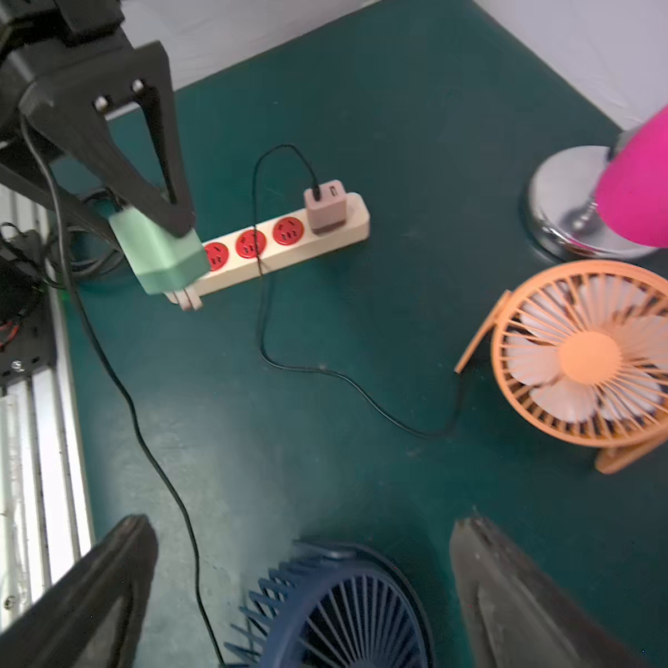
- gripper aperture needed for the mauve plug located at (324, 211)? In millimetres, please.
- 44 mm
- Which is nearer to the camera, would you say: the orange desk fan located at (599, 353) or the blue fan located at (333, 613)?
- the blue fan
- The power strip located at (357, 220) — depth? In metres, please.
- 0.430 m
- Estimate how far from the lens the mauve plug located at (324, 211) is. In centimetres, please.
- 39.5 cm
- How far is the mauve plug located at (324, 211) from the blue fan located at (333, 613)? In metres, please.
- 0.324 m
